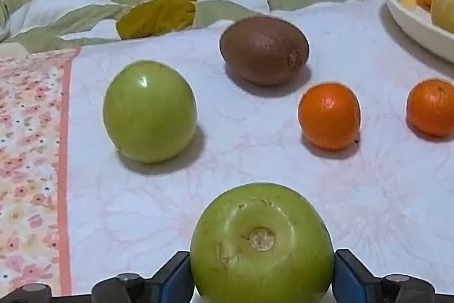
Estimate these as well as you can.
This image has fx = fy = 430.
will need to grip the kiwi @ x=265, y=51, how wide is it 5.3 cm.
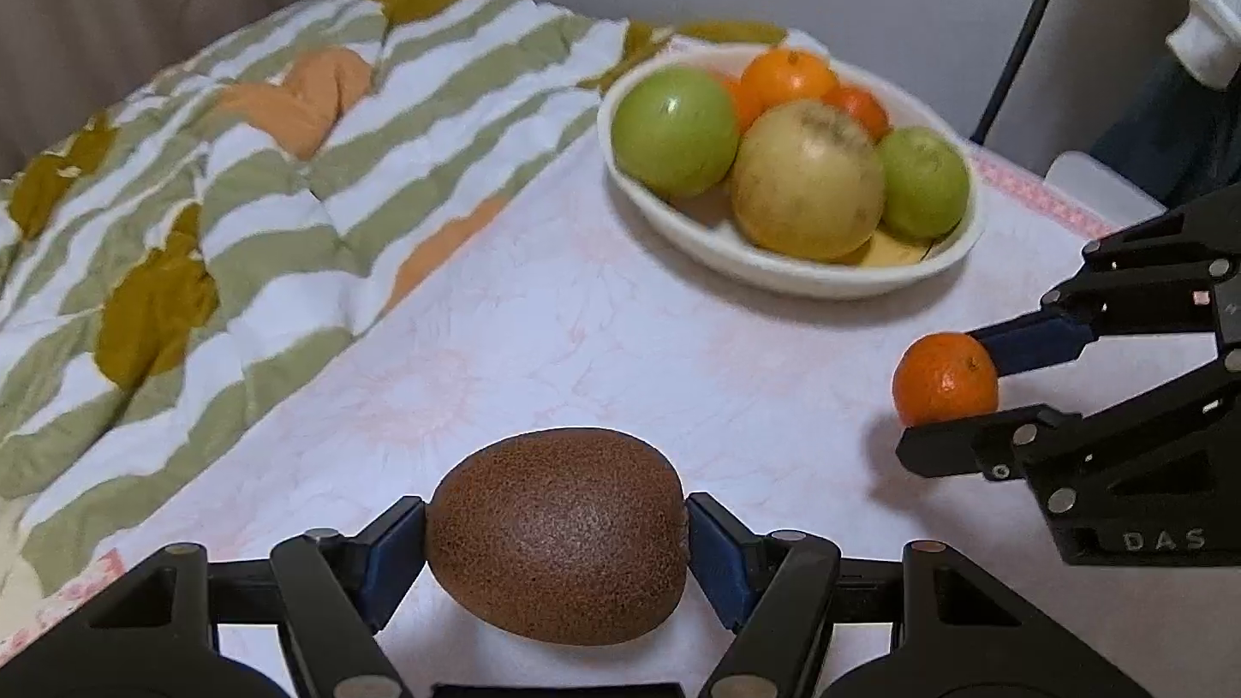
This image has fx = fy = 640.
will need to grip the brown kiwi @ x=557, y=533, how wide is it 5.8 cm.
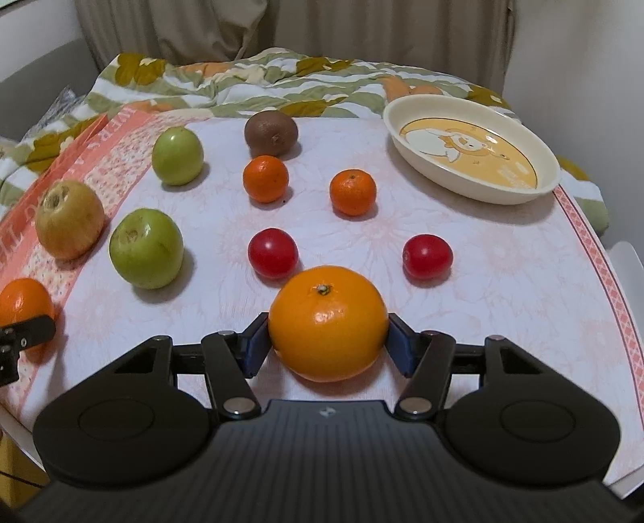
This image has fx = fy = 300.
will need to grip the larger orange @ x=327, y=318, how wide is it 5.0 cm.
